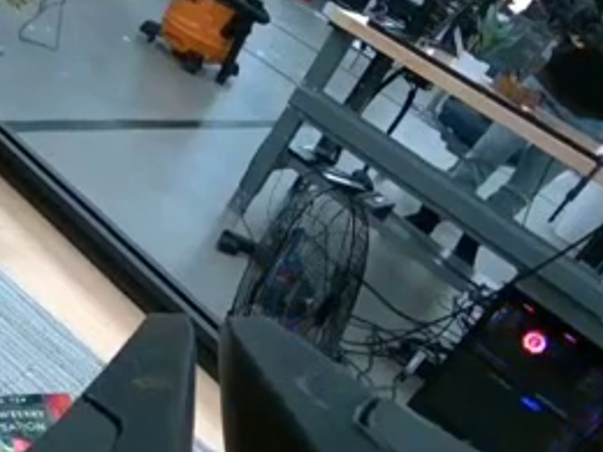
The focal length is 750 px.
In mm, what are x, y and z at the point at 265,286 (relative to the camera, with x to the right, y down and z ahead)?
(-89, 135, 1723)

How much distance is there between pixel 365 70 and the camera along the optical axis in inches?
116.57

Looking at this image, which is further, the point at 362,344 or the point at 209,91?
the point at 209,91

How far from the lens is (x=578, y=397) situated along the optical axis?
7.100ft

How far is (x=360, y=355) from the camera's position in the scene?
2.338 m

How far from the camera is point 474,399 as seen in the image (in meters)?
2.237

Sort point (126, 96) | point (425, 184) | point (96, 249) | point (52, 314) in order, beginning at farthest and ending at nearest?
point (126, 96) > point (425, 184) > point (96, 249) > point (52, 314)

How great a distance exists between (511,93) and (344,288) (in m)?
1.132

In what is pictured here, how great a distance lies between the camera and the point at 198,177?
9.367ft

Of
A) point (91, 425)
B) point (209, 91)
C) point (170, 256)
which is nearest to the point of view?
point (91, 425)

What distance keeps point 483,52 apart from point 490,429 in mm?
1240

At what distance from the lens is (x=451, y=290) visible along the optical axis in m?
2.796

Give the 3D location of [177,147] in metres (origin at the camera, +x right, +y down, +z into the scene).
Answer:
(-0.506, -0.319, 3.000)

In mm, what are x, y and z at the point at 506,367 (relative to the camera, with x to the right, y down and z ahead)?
(535, 383, 2225)

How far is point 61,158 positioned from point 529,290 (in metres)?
1.450

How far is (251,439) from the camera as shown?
3.43 inches

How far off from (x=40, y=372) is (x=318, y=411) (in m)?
0.286

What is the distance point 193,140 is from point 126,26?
1238 millimetres

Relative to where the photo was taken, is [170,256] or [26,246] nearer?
[26,246]

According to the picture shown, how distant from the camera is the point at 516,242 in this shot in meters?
2.482

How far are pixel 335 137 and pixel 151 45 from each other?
5.782 feet

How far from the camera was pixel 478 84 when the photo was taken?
8.310 ft

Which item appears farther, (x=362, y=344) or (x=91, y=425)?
(x=362, y=344)
